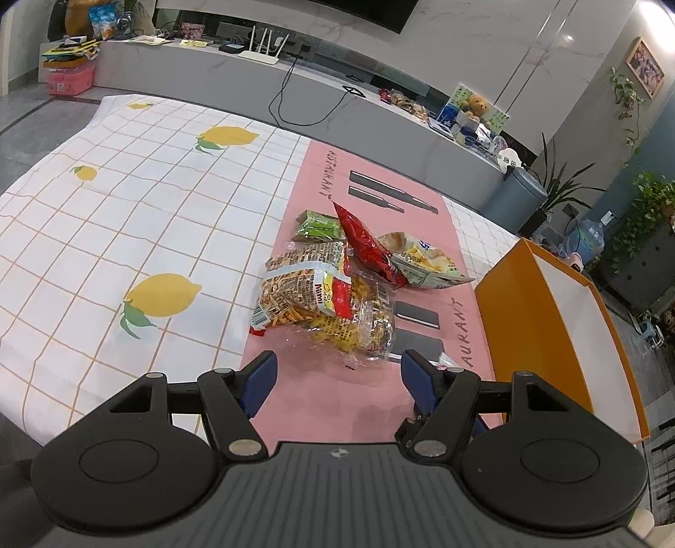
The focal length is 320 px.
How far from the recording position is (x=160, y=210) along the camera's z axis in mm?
298

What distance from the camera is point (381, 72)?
4.690 feet

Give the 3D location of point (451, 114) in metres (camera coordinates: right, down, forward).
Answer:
(0.628, -0.943, 1.504)

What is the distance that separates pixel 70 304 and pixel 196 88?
1.522 meters

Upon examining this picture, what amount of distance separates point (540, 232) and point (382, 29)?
1746mm

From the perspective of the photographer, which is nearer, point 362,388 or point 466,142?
point 362,388

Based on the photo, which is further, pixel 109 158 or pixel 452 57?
pixel 452 57

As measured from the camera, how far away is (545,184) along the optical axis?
5.392ft

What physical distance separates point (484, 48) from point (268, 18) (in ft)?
3.789

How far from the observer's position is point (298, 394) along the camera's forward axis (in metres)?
0.239

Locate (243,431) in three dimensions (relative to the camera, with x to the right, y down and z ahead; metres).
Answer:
(-0.022, 0.034, 0.065)

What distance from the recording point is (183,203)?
1.042ft

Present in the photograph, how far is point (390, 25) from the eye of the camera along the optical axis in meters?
1.130

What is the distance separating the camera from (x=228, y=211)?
1.115 feet

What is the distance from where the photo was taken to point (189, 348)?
8.87 inches

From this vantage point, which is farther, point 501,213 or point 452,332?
point 501,213

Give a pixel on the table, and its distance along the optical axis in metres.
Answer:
[126,219], 0.270 metres

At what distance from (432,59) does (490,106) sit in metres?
0.431
